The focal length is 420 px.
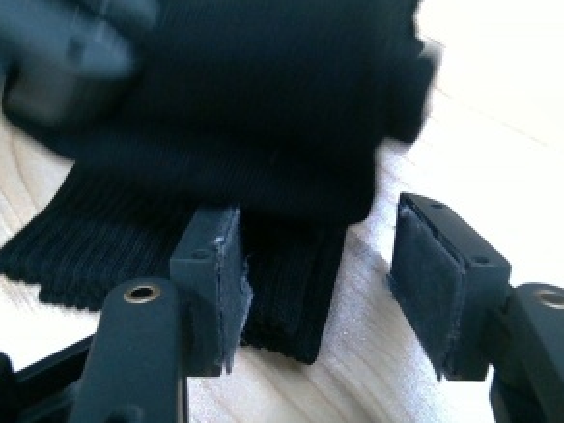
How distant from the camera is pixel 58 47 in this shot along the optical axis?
0.066 metres

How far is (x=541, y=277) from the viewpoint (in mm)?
110

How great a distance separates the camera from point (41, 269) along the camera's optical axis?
0.308 feet

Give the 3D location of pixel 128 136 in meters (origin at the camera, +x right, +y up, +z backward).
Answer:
(-0.032, 0.016, -0.087)

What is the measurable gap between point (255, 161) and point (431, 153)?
70 millimetres

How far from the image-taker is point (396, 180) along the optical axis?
12.6cm

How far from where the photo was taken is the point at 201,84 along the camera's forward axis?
0.078 meters

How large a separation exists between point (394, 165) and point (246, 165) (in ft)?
0.203

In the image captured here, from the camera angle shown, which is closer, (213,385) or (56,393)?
(56,393)

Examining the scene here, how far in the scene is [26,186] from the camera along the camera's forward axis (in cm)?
13.0

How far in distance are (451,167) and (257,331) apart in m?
0.078

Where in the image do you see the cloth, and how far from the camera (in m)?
(169, 126), 0.086 m

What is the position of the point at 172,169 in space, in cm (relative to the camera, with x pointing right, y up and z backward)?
(-2.2, 0.9, -8.7)

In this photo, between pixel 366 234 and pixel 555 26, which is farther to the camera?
pixel 555 26

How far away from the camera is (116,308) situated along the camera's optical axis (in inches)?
2.42

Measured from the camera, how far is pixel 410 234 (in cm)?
8.7

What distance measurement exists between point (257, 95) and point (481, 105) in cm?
9.3
